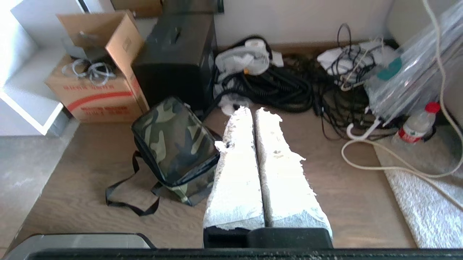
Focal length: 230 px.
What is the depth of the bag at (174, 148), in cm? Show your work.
True size ≈ 34.9 cm
Edge pixels: (148, 214), (190, 110)
Size in pixels = √((190 - 148)² + (214 - 110)²) = 112 px
Depth = focal length · true size / size in pixels = 230 · 34.9 / 112 = 71.7 cm
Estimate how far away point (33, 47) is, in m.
1.158
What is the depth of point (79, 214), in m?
0.763
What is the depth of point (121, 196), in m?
0.794
